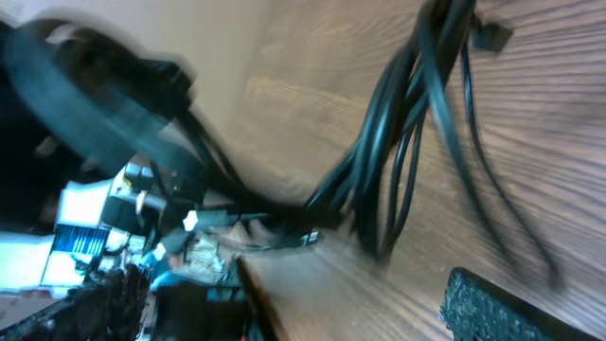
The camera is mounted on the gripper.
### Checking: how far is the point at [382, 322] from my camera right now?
approximately 31.2 centimeters

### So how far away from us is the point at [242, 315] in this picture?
approximately 47.4 centimeters

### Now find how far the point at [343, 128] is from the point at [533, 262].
approximately 29.3 centimeters

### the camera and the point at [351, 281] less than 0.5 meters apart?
yes

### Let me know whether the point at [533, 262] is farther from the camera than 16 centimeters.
yes

